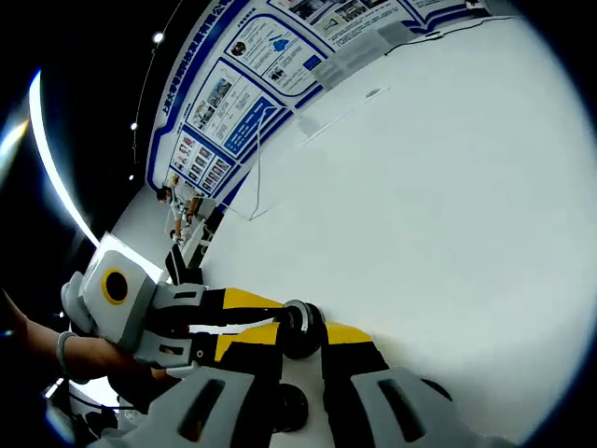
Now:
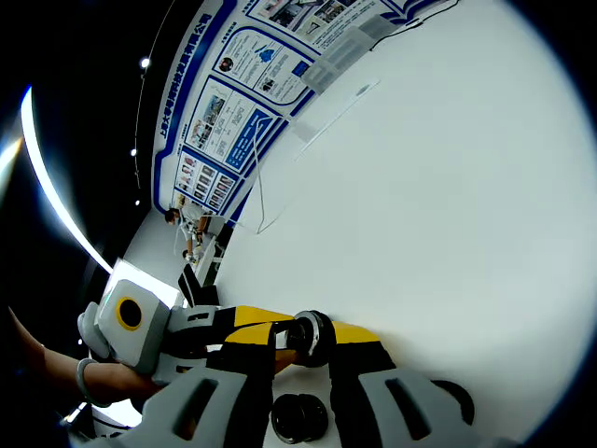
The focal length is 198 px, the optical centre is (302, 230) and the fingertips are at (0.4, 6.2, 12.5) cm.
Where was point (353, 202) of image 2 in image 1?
[351, 200]
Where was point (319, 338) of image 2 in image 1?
[307, 329]
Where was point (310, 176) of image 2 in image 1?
[310, 170]
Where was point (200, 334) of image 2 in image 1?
[185, 313]
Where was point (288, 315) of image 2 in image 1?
[278, 303]
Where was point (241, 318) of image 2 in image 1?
[230, 301]
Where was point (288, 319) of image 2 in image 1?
[278, 307]
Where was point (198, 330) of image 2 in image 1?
[184, 309]
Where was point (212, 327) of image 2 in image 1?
[199, 307]
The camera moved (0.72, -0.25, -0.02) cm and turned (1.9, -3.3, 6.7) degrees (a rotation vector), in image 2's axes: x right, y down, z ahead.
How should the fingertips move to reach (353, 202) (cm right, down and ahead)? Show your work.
Same point in image 1: (351, 200)
Lens distortion: small
Corrected for the turn = (351, 200) rotated by (-1.9, 3.3, -6.7) degrees = (359, 200)
Shift in x = 359 - 353 = 6 px, too small to triangulate
Depth ≈ 18.7 cm
Right of the camera ≈ 5.0 cm
Down from the camera ≈ -2.8 cm
Offset = (right, down, depth) - fingertips = (5.0, -2.8, 18.7) - (0.4, 6.2, 12.5) = (4.6, -9.0, 6.2) cm
Between the fingers? no
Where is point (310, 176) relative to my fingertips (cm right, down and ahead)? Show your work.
Same point in image 1: (310, 170)
Lens distortion: small
Corrected for the turn = (310, 170) rotated by (-1.9, 3.3, -6.7) degrees = (315, 176)
Shift in x = 315 - 310 = 5 px, too small to triangulate
Depth ≈ 32.6 cm
Right of the camera ≈ 1.4 cm
Down from the camera ≈ -9.1 cm
Offset = (right, down, depth) - fingertips = (1.4, -9.1, 32.6) - (0.4, 6.2, 12.5) = (1.0, -15.3, 20.1) cm
Between the fingers? no
